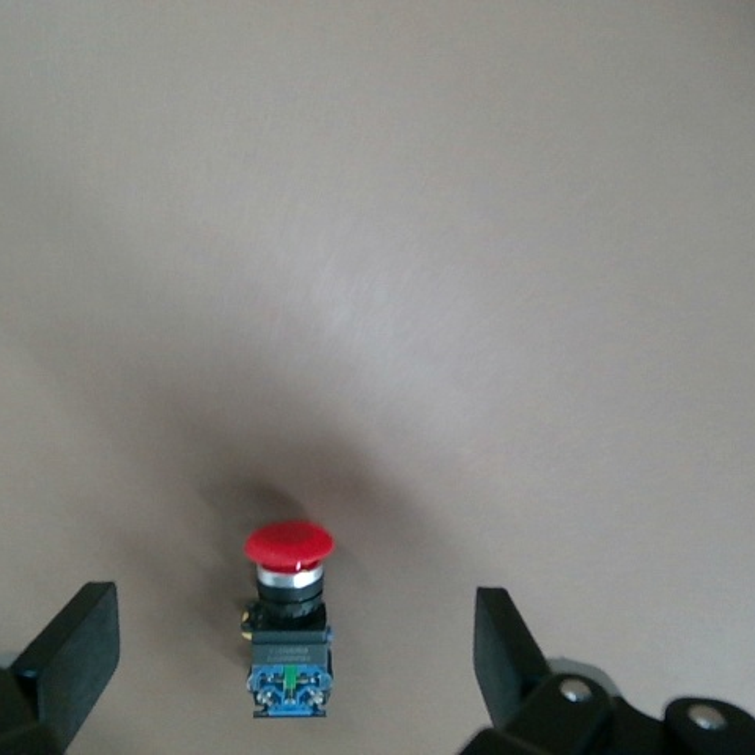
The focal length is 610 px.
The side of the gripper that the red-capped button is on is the left.
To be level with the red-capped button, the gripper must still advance 89 mm.
